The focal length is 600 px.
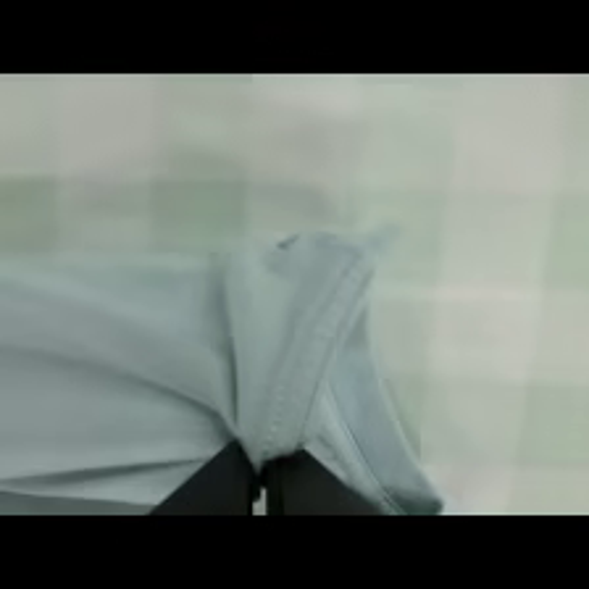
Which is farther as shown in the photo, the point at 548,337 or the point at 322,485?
the point at 548,337

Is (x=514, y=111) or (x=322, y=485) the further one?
(x=514, y=111)

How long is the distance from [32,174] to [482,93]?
0.604ft

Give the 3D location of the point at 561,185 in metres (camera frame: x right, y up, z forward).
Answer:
(0.121, 0.056, 0.240)

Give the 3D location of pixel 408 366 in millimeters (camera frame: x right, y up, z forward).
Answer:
(66, -17, 259)

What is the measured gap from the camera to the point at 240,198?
0.250 metres

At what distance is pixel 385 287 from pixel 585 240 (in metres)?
0.081

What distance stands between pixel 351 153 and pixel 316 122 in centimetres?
1.9

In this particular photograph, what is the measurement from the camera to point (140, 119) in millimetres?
246

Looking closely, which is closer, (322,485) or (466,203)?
(322,485)

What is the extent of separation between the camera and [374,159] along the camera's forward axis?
0.243 metres

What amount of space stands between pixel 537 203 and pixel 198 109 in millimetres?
142

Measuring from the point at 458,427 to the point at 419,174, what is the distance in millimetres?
110

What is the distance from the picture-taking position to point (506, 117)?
0.778ft

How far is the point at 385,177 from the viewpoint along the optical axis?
0.244 m

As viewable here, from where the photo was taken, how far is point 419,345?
257 millimetres

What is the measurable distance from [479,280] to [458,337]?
0.026m

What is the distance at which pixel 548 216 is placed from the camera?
24.3 centimetres

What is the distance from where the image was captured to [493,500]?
0.269 m

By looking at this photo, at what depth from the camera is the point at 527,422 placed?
10.29 inches

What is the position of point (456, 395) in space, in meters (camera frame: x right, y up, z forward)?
(0.087, -0.030, 0.261)
